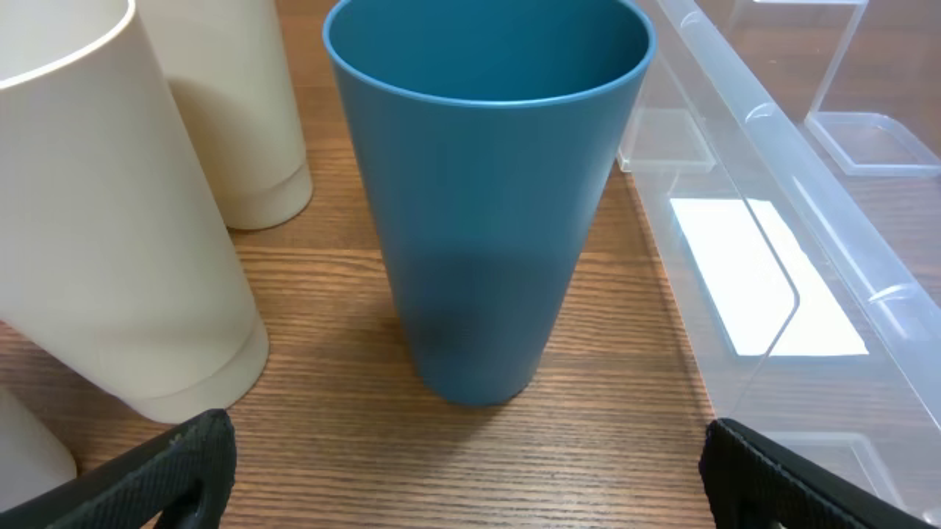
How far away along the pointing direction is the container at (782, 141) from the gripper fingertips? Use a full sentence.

Only counting the approach direction, the container at (782, 141) is forward of the fingertip plane by 9.0 cm.

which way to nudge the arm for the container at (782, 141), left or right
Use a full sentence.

In the photo, the container at (782, 141) is found to the right of the gripper.

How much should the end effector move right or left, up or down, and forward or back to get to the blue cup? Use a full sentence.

I can touch the blue cup with my fingertips by moving 0.7 cm to the right, 5.5 cm up and 11.9 cm forward.

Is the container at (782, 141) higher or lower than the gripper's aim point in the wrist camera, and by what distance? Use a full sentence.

The up/down offset of the container at (782, 141) from the tool axis, in the gripper's own frame, is 4.0 cm up.

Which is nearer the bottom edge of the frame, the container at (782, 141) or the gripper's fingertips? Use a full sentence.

The gripper's fingertips are nearer the bottom of the frame than the container at (782, 141).

